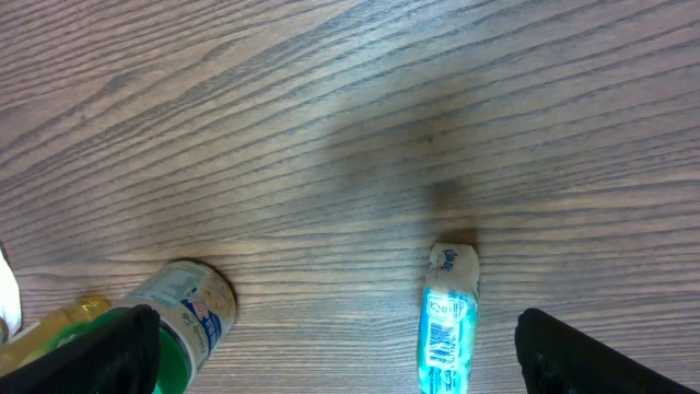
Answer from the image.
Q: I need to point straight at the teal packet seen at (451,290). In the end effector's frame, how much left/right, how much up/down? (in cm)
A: Right 4.9cm / down 4.0cm.
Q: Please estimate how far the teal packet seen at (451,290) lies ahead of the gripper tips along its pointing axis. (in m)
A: 0.062m.
